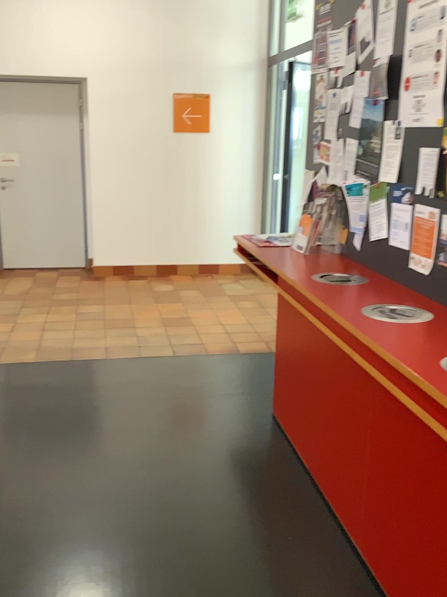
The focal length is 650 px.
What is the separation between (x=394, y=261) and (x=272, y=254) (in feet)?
2.63

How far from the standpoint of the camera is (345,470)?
258 centimetres

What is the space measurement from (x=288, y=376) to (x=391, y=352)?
1.13 meters

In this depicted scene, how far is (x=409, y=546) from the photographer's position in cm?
205

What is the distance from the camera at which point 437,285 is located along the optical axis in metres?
2.80

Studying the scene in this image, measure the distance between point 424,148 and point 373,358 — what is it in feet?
3.53

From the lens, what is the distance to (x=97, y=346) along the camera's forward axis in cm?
486

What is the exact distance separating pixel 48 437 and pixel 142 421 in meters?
0.52

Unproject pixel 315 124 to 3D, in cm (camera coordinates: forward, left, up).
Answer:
(414, -59, 111)

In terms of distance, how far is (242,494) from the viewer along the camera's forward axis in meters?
2.95

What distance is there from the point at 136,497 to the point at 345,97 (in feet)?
8.06

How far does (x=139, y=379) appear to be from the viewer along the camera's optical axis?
4253 millimetres

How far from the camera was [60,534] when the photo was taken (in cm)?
262

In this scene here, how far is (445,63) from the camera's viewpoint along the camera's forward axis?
259 centimetres

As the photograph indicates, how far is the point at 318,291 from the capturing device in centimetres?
297

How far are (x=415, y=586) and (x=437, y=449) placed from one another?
48 cm

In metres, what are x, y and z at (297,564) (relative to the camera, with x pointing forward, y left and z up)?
(2.48, -0.28, -1.01)

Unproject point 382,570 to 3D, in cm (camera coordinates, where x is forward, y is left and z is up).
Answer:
(228, -55, -95)
